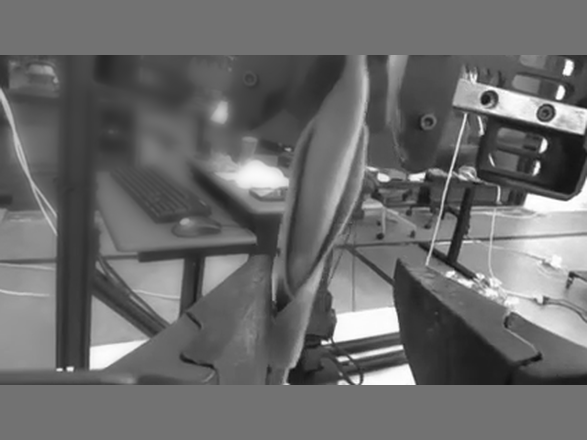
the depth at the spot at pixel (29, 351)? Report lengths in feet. 6
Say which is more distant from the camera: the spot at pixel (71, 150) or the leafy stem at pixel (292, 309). spot at pixel (71, 150)
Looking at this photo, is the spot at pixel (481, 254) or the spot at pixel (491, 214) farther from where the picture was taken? spot at pixel (491, 214)
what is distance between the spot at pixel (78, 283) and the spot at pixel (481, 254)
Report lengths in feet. 12
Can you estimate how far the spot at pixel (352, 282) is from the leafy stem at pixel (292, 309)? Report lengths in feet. 10
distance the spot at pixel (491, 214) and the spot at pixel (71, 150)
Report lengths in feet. 16
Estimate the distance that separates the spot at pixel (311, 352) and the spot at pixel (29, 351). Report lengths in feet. 5
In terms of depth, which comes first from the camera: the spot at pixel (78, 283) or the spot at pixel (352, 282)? spot at pixel (78, 283)
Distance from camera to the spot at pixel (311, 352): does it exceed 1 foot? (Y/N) Y
